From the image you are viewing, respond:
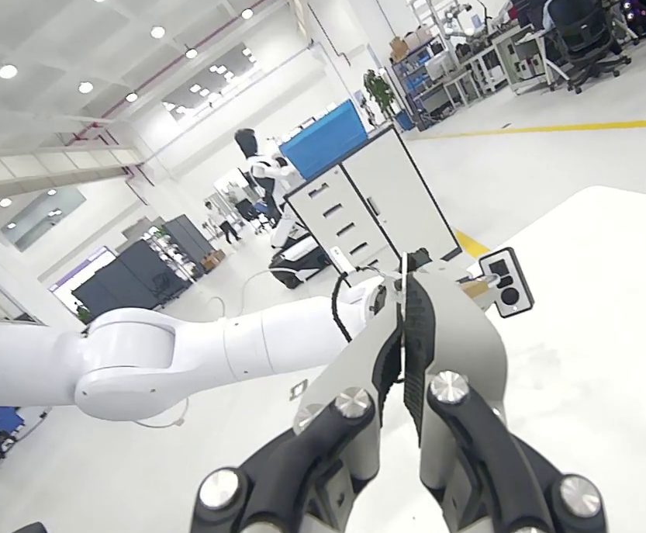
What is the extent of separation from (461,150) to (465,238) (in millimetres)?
2347

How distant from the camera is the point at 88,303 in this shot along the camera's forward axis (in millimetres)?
5261

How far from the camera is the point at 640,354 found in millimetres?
306

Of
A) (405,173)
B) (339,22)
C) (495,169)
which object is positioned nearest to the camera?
(405,173)

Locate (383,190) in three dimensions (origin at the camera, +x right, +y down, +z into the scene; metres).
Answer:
(0.379, -0.477, 2.290)

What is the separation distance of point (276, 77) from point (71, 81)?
2671 millimetres

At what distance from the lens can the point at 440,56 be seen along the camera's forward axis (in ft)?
17.765

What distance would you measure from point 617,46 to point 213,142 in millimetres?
5218

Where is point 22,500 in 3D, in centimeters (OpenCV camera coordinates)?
(-295.6, 225.8, 356.0)

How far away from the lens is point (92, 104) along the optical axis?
582.1cm

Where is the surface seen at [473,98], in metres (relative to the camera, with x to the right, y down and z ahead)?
(2.463, -2.776, 5.920)

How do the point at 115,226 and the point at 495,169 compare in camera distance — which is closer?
the point at 495,169

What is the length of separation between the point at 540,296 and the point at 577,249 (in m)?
0.101

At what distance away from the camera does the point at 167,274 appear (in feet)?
18.001

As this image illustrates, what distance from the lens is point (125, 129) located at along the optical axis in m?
5.984

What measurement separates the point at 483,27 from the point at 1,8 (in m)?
5.578

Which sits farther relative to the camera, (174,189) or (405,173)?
(174,189)

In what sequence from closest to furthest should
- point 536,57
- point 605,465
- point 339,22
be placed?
point 605,465 → point 536,57 → point 339,22

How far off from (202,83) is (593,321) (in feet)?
21.711

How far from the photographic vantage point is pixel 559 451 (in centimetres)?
29.2

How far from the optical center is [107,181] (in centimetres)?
581.7

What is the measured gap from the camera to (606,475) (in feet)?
0.814
